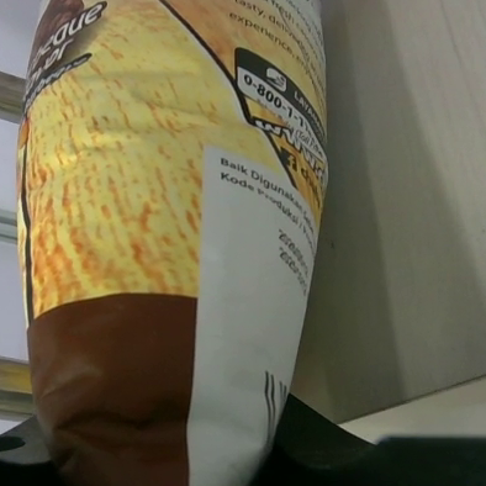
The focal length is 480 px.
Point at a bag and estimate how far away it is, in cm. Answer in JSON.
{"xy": [173, 165], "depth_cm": 7.9}
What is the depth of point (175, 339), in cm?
7.2
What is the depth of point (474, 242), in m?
0.10
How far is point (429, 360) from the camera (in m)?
0.11
